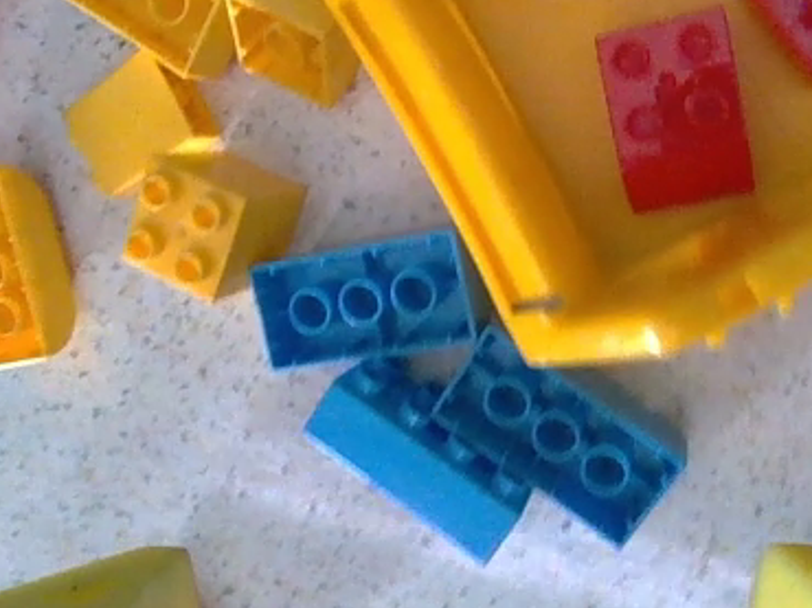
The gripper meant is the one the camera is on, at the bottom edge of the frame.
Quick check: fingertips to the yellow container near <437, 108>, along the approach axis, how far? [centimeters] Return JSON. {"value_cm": 13.6}
